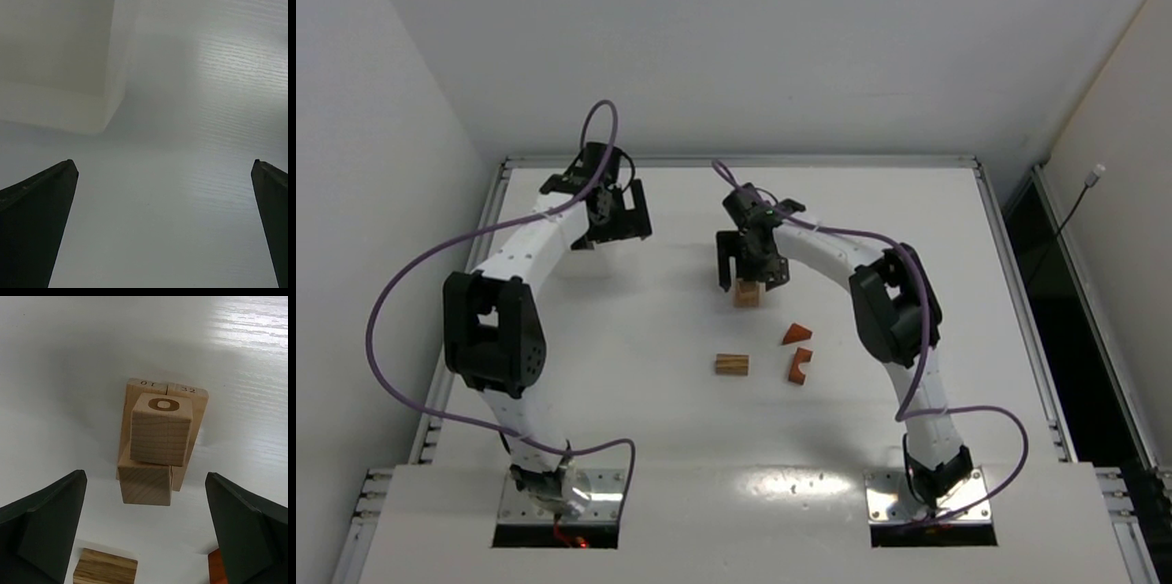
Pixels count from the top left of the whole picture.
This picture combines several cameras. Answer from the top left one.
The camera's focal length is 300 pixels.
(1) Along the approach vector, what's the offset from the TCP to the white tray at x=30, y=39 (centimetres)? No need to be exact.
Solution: 13 centimetres in the pointing direction.
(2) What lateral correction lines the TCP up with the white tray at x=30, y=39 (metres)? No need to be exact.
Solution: My estimate is 0.11 metres to the left.
